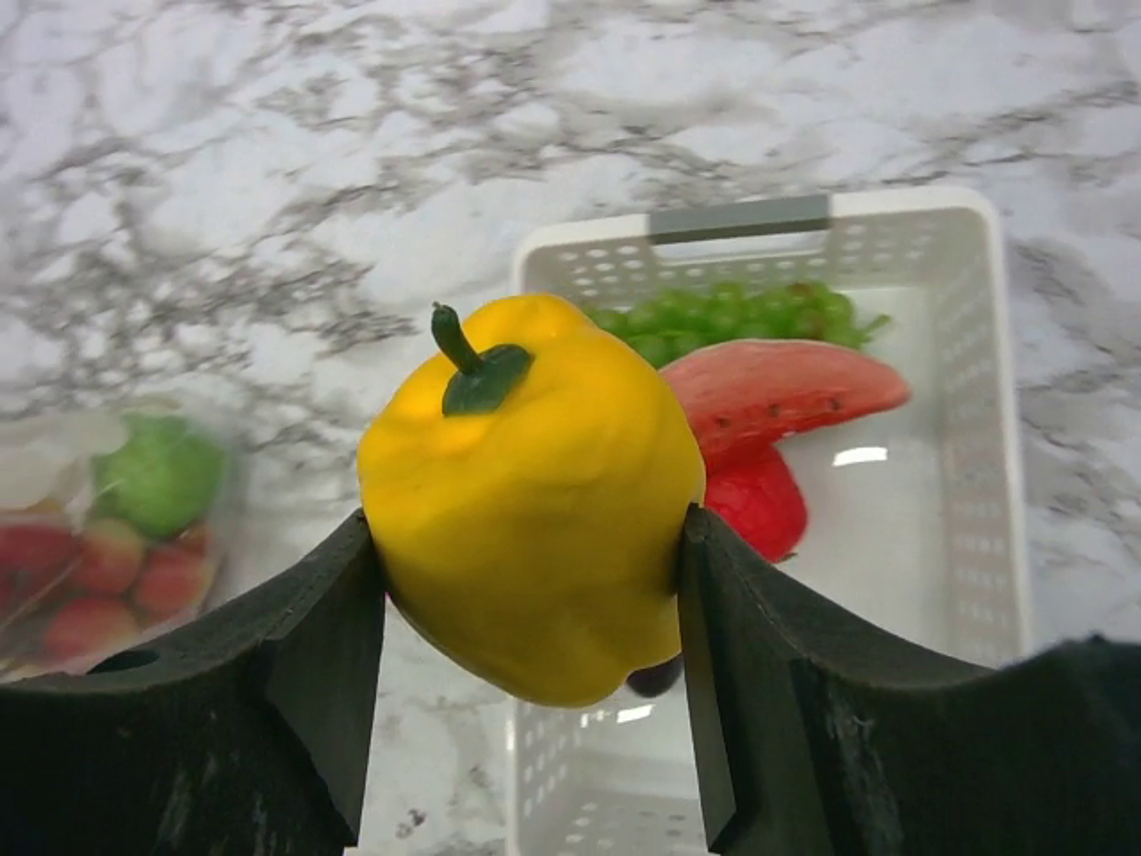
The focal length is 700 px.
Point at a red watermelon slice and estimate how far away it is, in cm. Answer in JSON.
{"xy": [751, 393], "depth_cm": 31.0}
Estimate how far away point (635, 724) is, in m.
0.370
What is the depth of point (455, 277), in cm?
43.2
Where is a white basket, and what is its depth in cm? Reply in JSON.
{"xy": [599, 776], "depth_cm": 37.1}
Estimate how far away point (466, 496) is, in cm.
12.3
